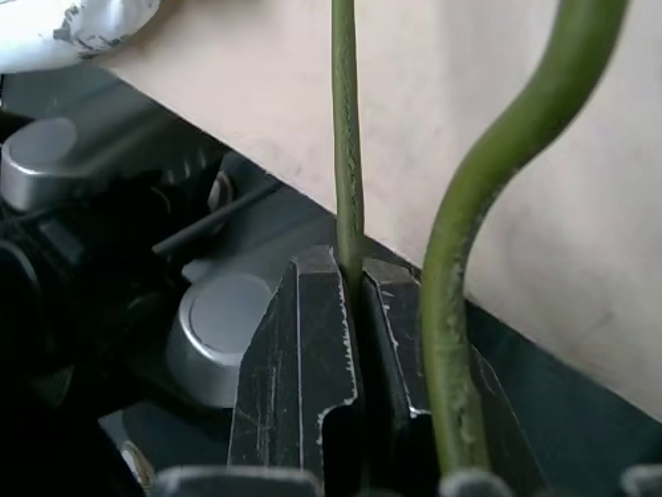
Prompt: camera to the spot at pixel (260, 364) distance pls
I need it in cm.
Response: 6.7 cm.

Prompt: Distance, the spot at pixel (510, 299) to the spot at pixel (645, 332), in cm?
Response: 3.1 cm.

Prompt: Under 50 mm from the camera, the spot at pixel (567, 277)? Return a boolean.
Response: False

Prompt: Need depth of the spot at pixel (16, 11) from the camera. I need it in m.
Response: 0.191 m.

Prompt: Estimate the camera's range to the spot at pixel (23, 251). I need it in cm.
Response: 28.7 cm.

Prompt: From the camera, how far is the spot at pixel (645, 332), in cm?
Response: 12.5 cm.

